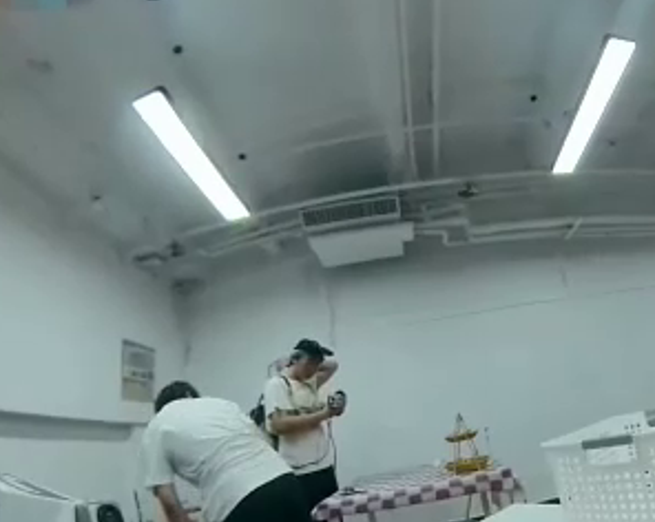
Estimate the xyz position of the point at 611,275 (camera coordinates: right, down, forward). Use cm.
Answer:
(307.3, -2.1, 285.9)

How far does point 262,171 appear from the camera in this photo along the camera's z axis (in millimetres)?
3213

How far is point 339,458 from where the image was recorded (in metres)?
2.835

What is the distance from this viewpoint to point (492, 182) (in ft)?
10.264

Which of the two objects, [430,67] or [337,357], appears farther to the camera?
[337,357]

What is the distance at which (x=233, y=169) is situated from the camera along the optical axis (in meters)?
3.152

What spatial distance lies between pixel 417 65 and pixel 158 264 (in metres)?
2.988

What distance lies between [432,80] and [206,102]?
160.9 centimetres

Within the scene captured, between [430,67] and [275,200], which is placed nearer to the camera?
[430,67]

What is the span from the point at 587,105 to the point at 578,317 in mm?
2183

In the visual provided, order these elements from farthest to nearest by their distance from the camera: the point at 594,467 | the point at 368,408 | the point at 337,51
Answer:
the point at 368,408, the point at 337,51, the point at 594,467

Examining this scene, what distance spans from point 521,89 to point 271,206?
255.0 cm

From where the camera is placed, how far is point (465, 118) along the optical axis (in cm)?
288.6

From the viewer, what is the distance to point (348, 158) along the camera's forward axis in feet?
10.351

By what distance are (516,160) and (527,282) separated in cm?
134.2

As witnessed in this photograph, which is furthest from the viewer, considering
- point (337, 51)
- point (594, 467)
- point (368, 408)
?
point (368, 408)

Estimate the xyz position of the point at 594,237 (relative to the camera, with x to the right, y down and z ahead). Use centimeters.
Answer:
(297.7, -45.4, 312.1)

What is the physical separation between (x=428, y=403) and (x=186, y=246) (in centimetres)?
283.1

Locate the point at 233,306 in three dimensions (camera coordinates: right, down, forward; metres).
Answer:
(-1.041, 0.466, 3.870)

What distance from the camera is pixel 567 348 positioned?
266.3 cm

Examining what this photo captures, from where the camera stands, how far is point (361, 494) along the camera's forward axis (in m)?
1.416

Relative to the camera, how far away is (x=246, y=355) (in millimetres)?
3574

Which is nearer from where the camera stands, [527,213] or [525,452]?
[525,452]
